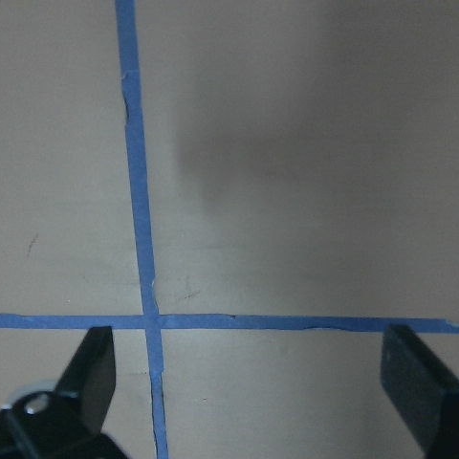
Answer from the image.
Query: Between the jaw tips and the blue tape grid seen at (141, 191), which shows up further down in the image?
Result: the jaw tips
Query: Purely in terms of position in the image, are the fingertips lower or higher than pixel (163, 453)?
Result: higher
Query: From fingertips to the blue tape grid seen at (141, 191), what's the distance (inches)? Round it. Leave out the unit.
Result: 5
